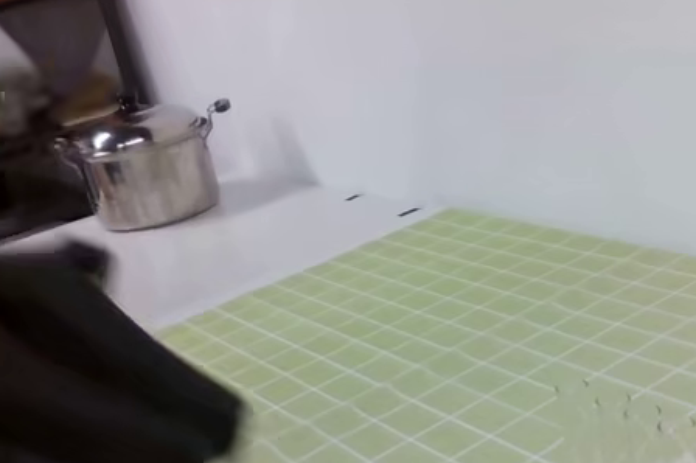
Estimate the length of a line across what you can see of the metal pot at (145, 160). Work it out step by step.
Real size: about 18.3 cm
Opposite edges: (141, 107), (143, 227)
Size in the image = sqrt((143 - 141)^2 + (227 - 107)^2) = 120 px
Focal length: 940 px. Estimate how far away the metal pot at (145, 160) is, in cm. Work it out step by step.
Distance from the camera = focal length * real size / size in the image = 940 * 18.3 / 120 = 143.3 cm
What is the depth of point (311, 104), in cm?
143.5
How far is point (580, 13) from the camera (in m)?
0.953
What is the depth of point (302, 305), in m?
1.012
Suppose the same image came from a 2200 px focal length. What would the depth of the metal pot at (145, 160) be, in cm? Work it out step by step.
Distance from the camera = focal length * real size / size in the image = 2200 * 18.3 / 120 = 335.5 cm
